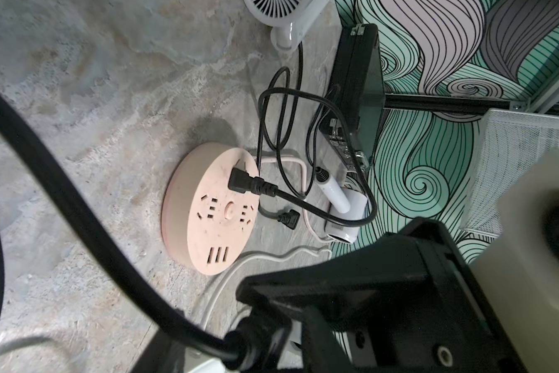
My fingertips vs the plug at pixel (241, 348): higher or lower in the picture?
In the picture, the fingertips appear higher than the plug at pixel (241, 348).
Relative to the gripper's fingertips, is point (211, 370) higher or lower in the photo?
Point (211, 370) is lower in the photo.
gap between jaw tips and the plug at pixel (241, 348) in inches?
It measures 0.3 inches.
